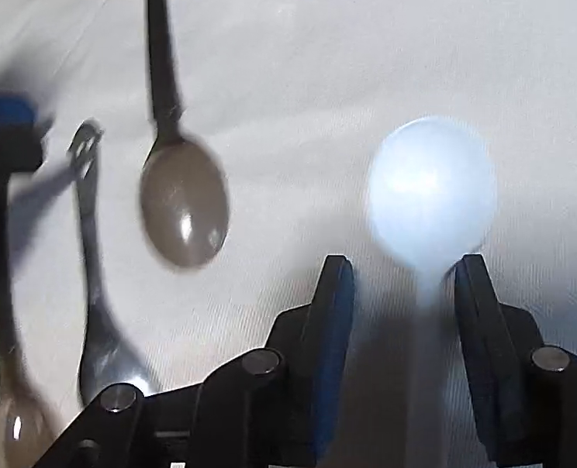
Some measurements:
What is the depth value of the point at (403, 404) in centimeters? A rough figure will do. 12 centimetres
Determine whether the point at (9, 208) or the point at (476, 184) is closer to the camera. The point at (476, 184)
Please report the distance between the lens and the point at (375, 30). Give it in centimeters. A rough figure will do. 17 centimetres
